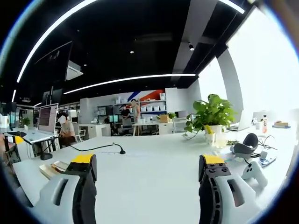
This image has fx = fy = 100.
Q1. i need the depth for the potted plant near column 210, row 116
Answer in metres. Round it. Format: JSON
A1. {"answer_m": 0.59}

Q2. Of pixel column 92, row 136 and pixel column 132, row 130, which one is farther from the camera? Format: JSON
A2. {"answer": "pixel column 132, row 130"}

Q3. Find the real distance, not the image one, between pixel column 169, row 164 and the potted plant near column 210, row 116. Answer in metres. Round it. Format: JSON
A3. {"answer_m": 0.44}

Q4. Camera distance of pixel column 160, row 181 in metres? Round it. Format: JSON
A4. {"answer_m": 0.28}

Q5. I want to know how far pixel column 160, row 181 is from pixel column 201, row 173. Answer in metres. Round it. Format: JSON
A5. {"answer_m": 0.27}

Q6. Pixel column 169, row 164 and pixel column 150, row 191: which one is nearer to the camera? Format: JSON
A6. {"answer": "pixel column 150, row 191"}

